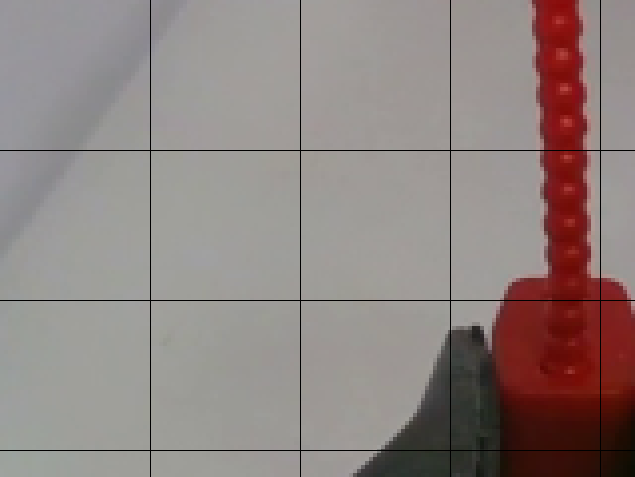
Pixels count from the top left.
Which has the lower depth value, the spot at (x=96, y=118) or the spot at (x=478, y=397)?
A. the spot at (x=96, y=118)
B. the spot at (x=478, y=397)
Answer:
B
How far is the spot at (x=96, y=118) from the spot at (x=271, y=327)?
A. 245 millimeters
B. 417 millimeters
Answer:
A
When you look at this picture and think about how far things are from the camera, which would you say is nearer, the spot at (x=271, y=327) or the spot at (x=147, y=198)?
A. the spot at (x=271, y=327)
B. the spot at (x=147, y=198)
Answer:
A
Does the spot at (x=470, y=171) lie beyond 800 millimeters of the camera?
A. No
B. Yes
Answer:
A
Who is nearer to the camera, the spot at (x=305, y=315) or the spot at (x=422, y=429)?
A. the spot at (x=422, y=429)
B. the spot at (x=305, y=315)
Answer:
A
